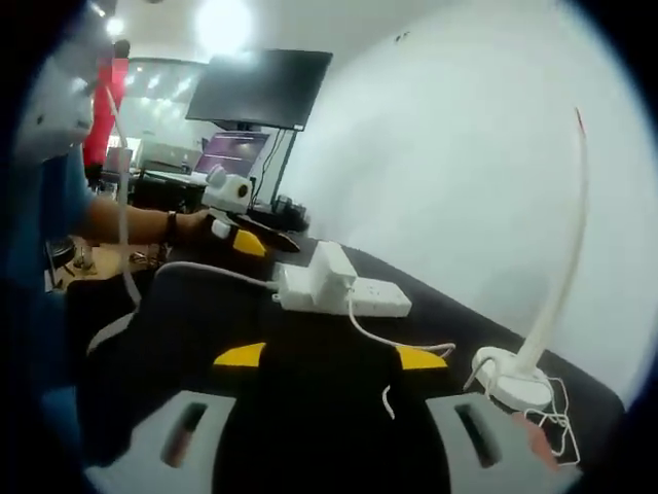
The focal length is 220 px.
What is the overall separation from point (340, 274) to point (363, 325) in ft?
0.304

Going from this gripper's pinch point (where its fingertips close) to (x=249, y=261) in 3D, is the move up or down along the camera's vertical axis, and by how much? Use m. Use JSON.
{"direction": "up", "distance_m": 0.034}

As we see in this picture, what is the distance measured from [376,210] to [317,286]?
0.798 meters

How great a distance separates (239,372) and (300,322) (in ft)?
0.519

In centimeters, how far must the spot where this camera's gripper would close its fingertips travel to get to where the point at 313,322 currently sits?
11.4

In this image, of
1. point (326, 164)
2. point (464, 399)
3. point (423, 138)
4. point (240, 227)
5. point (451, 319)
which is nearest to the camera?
point (464, 399)

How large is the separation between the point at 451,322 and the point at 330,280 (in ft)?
0.949

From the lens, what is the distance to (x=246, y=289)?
0.255 m

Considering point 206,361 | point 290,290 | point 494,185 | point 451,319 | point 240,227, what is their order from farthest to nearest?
1. point 494,185
2. point 451,319
3. point 240,227
4. point 290,290
5. point 206,361

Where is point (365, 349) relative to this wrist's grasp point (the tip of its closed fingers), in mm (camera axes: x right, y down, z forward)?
(25, 49, 80)

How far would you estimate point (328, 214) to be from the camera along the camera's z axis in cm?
135.1

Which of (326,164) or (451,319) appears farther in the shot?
(326,164)

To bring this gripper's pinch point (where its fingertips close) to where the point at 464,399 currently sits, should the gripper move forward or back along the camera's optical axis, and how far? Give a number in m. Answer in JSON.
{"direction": "back", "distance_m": 0.079}

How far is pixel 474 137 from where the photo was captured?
0.563m

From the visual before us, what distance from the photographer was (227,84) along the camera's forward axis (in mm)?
653

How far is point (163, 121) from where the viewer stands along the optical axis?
5.944ft

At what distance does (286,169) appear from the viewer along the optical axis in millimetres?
2520

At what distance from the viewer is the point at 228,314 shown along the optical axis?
0.191 m

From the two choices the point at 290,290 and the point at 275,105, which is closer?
the point at 290,290

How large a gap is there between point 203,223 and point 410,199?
731 millimetres

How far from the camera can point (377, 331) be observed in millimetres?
251

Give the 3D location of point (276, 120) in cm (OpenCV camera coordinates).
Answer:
(-19.6, -45.9, 66.3)

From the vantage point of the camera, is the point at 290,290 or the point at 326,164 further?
the point at 326,164

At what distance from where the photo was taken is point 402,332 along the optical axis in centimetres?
26.5

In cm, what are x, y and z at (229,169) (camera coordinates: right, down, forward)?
(-38.9, -30.8, 73.3)

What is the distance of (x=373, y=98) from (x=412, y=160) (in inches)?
27.46

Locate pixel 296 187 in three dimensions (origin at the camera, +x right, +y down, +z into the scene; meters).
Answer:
(-0.327, -0.587, 2.000)
